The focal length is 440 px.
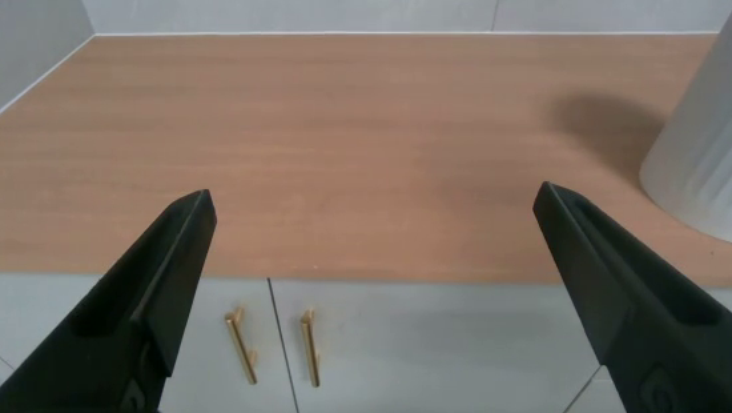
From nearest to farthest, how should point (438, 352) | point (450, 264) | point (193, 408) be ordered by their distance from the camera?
point (450, 264) < point (438, 352) < point (193, 408)

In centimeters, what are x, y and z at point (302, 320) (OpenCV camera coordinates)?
(-7.0, 12.6, 47.6)

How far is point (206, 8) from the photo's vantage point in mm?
846

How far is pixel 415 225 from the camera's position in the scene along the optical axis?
46.4 cm

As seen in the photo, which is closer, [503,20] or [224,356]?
[224,356]

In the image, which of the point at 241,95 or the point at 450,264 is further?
the point at 241,95

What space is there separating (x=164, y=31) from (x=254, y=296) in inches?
26.80

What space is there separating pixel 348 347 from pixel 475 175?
266 mm

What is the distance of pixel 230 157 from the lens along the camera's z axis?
55.1 cm

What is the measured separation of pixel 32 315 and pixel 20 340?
85mm

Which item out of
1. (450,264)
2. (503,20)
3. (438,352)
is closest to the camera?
(450,264)

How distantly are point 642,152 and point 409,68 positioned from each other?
1.245 feet

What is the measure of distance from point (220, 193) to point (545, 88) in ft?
1.770

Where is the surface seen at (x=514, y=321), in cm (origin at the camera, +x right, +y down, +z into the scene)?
(16.8, 13.1, 49.8)

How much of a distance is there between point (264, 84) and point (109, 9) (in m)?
0.413

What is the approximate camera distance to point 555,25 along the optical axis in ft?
2.930

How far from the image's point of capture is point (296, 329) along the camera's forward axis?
0.514 metres

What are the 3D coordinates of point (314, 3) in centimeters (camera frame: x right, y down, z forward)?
(-10.0, -39.1, 84.7)

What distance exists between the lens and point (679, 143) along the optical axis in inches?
18.31

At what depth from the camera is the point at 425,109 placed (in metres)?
0.656

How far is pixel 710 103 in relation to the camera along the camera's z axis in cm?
42.8

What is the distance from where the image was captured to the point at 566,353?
0.555 meters
